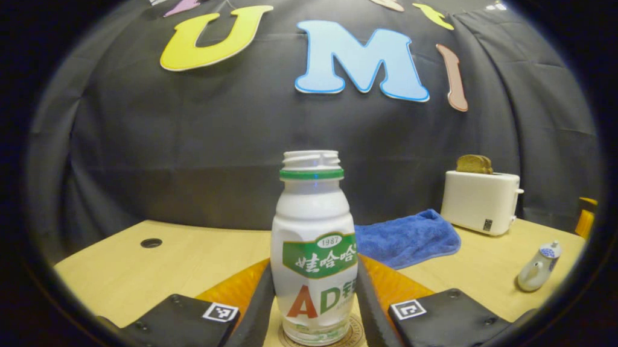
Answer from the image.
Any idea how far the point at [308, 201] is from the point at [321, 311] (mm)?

92 millimeters

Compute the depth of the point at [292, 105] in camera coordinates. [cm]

41.6 centimeters

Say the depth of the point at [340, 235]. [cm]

10.0 centimeters

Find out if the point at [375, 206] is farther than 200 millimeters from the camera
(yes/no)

yes

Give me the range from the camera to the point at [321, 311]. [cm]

10.1 centimeters

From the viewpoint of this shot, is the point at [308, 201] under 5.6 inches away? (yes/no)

yes

